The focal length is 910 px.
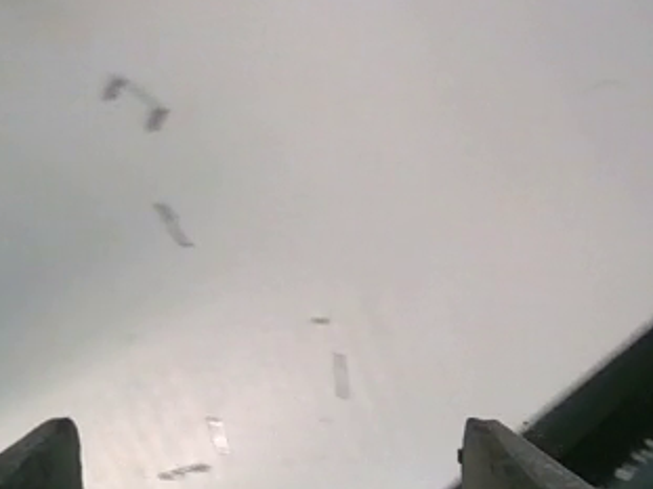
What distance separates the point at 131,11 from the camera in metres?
0.212

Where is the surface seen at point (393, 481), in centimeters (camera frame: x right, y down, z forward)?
(1.9, 6.9, 26.0)

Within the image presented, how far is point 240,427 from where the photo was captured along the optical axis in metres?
0.228

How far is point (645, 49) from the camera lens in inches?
13.22

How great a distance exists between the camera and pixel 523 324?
295 mm

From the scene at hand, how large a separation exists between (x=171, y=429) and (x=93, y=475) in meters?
0.022

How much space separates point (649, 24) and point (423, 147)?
0.122m

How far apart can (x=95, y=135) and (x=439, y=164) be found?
0.108 m

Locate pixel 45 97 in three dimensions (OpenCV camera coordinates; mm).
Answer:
(-61, -32, 198)

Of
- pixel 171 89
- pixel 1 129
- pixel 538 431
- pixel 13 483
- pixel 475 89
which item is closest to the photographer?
pixel 13 483

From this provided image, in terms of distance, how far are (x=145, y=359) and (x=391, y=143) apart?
9.5 centimetres

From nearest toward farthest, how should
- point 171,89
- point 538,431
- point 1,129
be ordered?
1. point 1,129
2. point 171,89
3. point 538,431

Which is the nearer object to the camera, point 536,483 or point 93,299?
point 536,483

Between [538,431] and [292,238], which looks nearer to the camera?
[292,238]

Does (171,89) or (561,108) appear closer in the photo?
(171,89)

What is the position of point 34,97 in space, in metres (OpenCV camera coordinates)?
(-0.063, -0.031, 0.197)

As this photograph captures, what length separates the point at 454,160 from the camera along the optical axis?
0.276 metres

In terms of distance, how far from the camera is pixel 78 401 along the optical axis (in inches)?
7.92

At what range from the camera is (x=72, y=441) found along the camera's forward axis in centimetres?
13.9

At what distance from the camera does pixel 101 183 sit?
20.6 cm

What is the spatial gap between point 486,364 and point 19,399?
0.487 ft

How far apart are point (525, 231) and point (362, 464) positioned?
0.095m

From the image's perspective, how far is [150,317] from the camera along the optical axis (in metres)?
0.213
